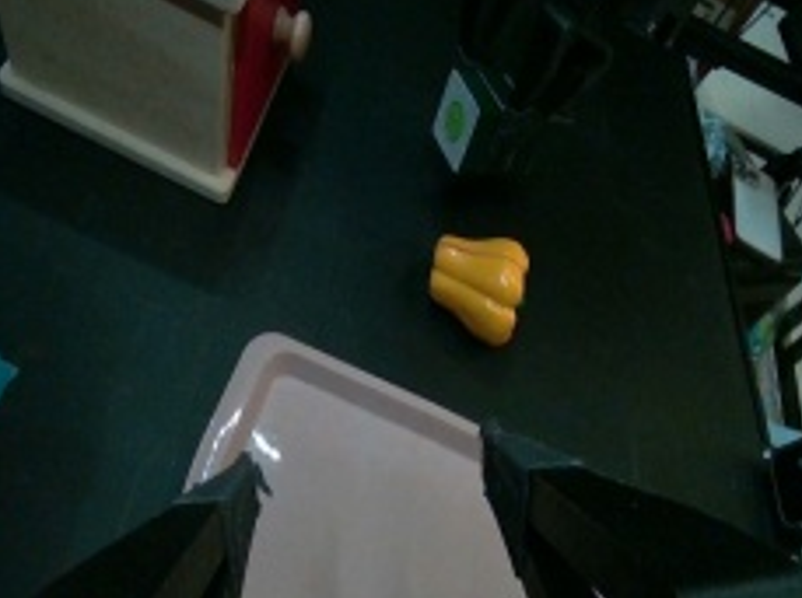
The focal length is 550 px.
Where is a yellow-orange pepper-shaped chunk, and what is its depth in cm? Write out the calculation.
Location: (485, 281)
Edge pixels: (433, 282), (524, 295)
Apparent size = sqrt((524 - 433)^2 + (295 - 282)^2) = 92 px
Real size: about 5.6 cm
Distance = focal length * real size / apparent size = 550 * 5.6 / 92 = 33.5 cm
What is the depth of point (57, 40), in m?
0.312
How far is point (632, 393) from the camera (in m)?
0.383
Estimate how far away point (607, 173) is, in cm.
46.8
